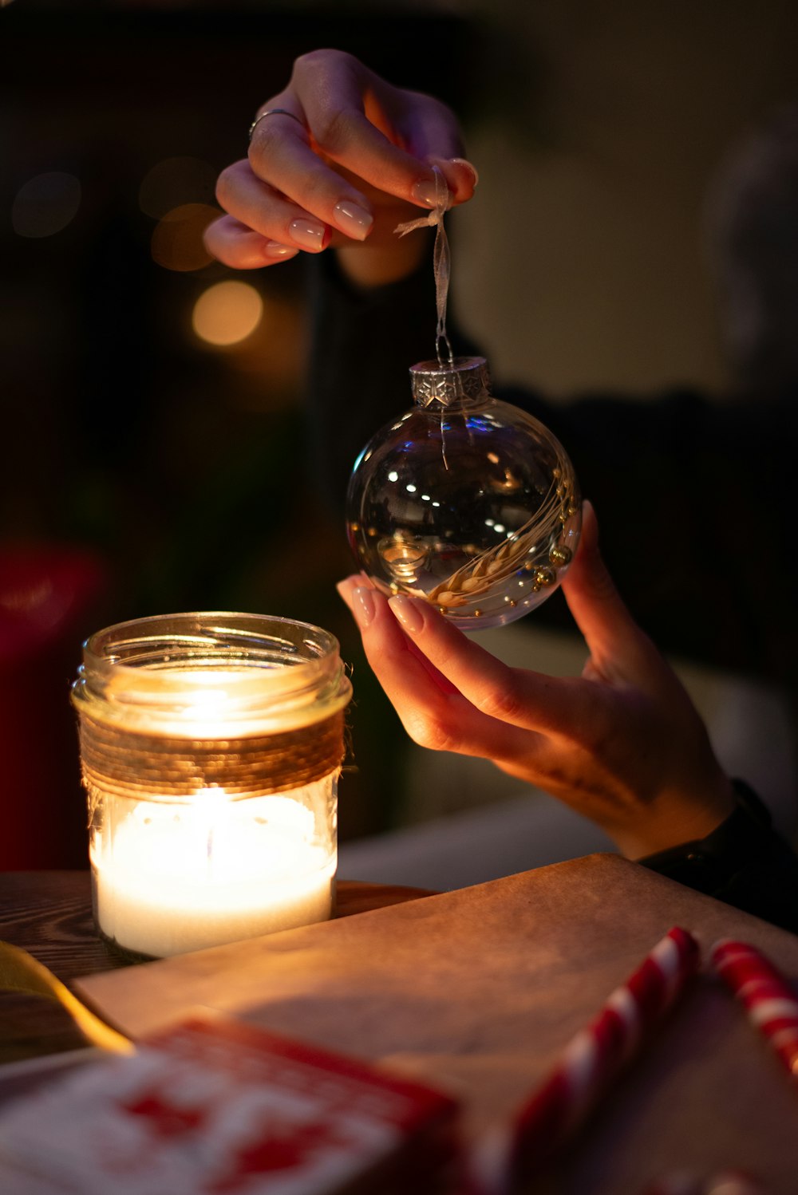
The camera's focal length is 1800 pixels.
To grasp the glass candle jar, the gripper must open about 8 cm.
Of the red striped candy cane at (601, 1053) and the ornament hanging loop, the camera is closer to the red striped candy cane.
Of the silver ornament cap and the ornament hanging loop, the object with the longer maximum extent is the ornament hanging loop.
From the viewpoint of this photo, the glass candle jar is 56 cm away.
